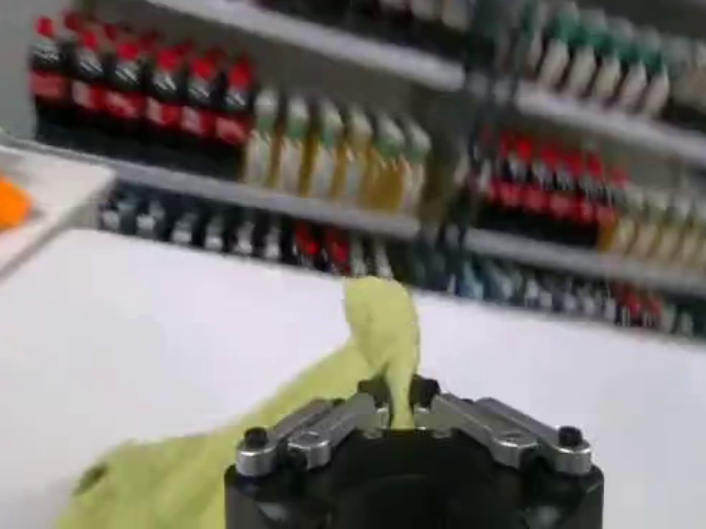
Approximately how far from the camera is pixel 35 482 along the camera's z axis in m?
0.298

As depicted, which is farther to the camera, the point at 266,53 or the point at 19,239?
the point at 266,53

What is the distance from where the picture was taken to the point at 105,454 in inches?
12.56

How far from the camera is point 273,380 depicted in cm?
43.7

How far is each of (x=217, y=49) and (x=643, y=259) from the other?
1.283m

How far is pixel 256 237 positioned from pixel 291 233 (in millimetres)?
88

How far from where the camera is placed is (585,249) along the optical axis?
1307 millimetres

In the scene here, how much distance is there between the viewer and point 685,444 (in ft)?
1.665

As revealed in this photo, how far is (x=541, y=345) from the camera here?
0.630 m

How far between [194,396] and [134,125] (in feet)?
2.635

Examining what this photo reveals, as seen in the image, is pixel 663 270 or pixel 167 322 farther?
pixel 663 270

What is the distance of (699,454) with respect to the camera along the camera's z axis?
0.498m

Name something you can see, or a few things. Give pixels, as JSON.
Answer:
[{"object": "lime T-shirt", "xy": [376, 338]}]

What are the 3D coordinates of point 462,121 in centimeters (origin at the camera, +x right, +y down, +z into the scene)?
(24.1, -31.4, 103.8)

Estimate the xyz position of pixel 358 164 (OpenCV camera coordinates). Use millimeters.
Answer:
(14, -232, 1110)

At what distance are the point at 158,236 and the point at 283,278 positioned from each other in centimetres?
63.2

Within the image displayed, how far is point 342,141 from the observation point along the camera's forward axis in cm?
110.4

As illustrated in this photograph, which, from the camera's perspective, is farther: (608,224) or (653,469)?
(608,224)
